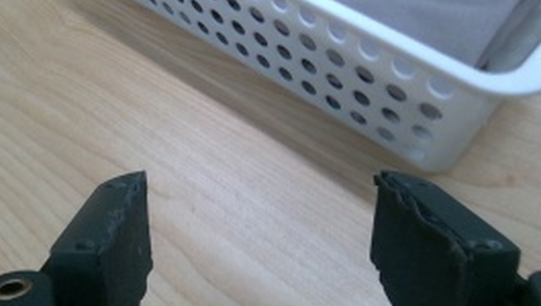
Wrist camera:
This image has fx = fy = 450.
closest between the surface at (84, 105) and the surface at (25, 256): The surface at (25, 256).
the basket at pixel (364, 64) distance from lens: 0.172 m.
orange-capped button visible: False.
